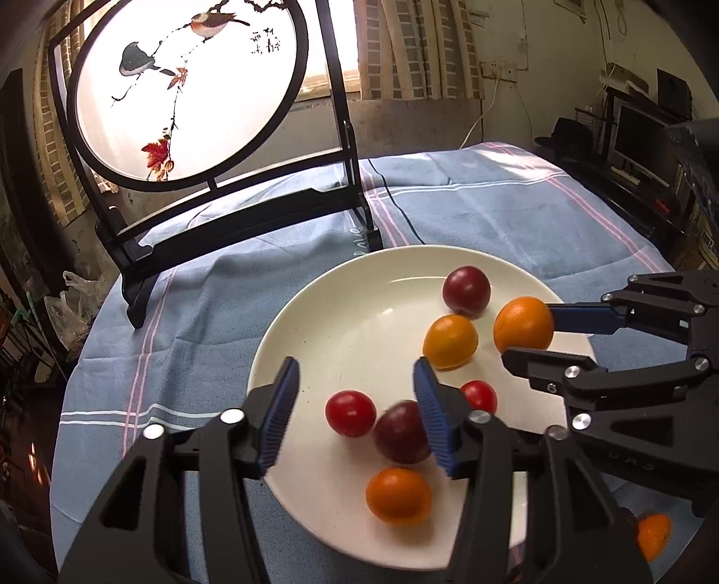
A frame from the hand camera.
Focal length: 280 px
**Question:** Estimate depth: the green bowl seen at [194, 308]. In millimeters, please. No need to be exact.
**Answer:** I can't spot any green bowl.

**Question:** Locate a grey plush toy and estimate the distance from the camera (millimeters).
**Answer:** I can't spot any grey plush toy.

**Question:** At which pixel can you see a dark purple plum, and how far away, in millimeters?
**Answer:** [401, 432], 134 mm

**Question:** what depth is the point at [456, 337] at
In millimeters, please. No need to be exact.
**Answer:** Approximately 176 mm

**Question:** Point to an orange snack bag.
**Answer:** I don't see an orange snack bag.

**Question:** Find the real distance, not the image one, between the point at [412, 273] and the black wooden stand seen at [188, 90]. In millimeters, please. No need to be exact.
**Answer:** Approximately 313 mm

